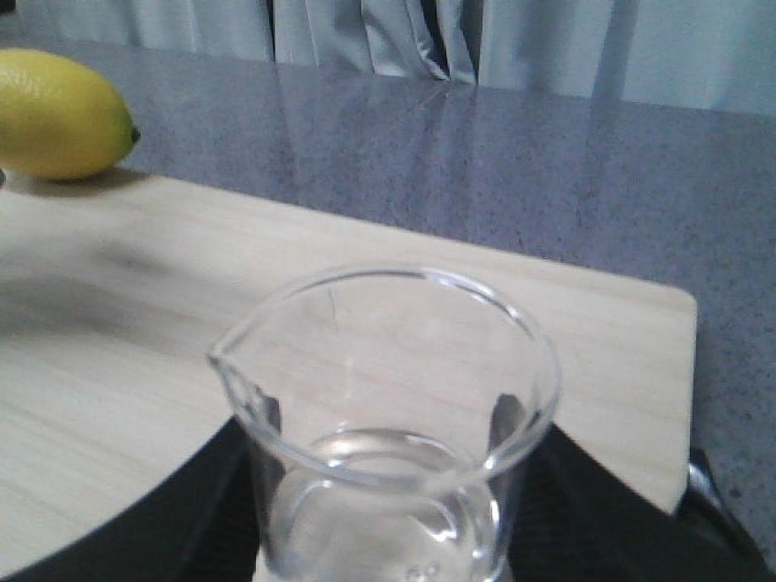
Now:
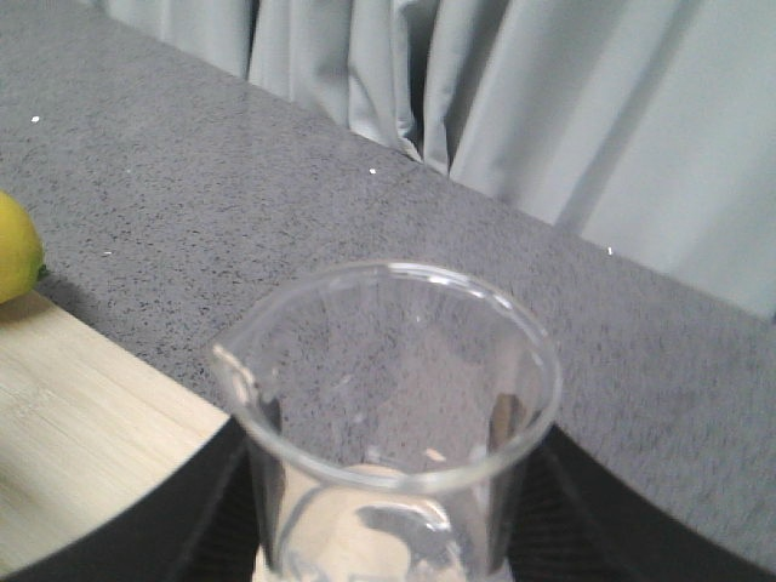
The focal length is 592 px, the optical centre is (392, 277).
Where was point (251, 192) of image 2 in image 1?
[299, 116]
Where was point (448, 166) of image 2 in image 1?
[474, 74]
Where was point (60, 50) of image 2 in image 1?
[109, 69]
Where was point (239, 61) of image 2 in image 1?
[265, 46]
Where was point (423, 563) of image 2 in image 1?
moved
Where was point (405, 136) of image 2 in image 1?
[428, 57]
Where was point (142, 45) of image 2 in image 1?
[178, 57]
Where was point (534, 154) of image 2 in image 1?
[552, 36]
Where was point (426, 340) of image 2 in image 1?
moved
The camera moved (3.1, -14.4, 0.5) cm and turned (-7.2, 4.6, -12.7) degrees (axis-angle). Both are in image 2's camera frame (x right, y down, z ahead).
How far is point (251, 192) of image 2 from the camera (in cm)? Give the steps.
Match in image 1: (299, 116)
Lens distortion: small
Without the rotation = (299, 116) rotated by (7.2, -4.6, 12.7) degrees = (293, 7)
Shift in y = 7 - 192 = -185 px
Pixels from centre = 7 - 277 = -270 px
Depth = (focal length * move down - pixels from centre * move ahead) / shift = (592 * (-14.4) - (-270) * 0.5) / (-185) = (-8524.8 - (-135)) / (-185) = -8389.8 / (-185) = 45.4 cm
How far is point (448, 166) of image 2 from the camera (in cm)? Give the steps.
Match in image 1: (474, 74)
Lens distortion: small
Without the rotation = (474, 74) rotated by (7.2, -4.6, 12.7) degrees = (482, 9)
Shift in y = 9 - 166 = -157 px
Pixels from centre = 9 - 277 = -268 px
Depth = (focal length * move down - pixels from centre * move ahead) / shift = (592 * (-14.4) - (-268) * 0.5) / (-157) = (-8524.8 - (-134)) / (-157) = -8390.8 / (-157) = 53.4 cm
